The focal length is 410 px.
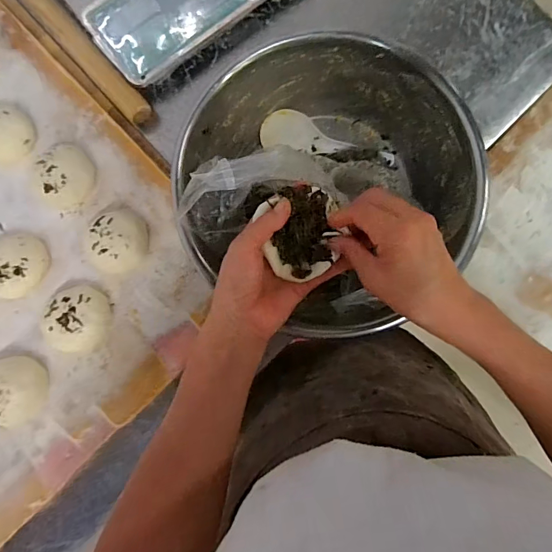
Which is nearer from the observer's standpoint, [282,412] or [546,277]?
[282,412]

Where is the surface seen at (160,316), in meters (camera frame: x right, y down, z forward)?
(-0.139, 0.045, 0.517)

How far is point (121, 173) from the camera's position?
1.684 feet

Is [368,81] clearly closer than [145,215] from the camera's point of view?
Yes

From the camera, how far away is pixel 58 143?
1.699 ft

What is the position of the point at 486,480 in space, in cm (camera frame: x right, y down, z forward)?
(13.1, 12.5, 26.4)

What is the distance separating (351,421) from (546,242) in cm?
39.6

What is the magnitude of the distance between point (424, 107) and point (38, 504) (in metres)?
0.65

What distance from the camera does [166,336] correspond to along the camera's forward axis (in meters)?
0.52

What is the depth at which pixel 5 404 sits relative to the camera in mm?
492

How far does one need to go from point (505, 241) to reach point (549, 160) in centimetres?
13.4

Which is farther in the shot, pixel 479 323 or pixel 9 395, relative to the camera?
pixel 9 395

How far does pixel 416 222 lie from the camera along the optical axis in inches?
11.28

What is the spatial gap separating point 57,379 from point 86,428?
0.07 meters

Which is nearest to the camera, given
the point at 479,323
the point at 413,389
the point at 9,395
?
the point at 479,323

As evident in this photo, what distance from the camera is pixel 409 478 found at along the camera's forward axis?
11.14 inches

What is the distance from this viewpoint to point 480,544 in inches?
9.15

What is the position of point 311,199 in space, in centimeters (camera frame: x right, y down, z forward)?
(3.3, -7.0, 35.8)

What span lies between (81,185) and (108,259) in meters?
0.11

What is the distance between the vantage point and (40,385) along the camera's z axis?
51.8 centimetres

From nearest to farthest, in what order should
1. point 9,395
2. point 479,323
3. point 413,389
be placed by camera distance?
point 479,323 < point 413,389 < point 9,395

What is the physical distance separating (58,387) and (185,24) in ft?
1.55

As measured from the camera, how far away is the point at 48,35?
1.758ft
